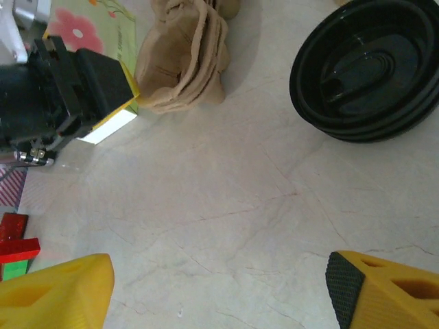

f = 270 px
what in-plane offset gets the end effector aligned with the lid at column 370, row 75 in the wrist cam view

Right: 9.8 cm, up: 4.8 cm.

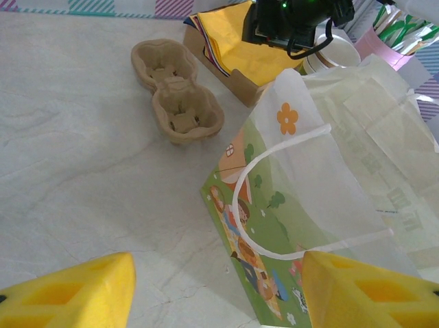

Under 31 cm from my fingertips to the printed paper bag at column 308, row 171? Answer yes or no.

Yes.

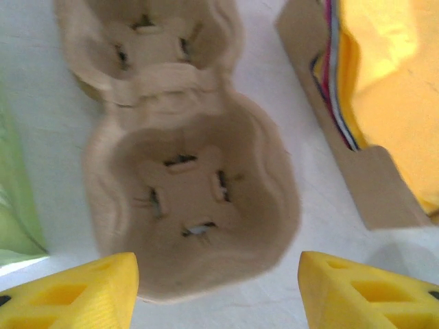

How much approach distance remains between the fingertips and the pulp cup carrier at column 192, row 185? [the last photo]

8.4 cm.

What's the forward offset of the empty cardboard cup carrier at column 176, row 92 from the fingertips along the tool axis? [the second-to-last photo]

38.1 cm.

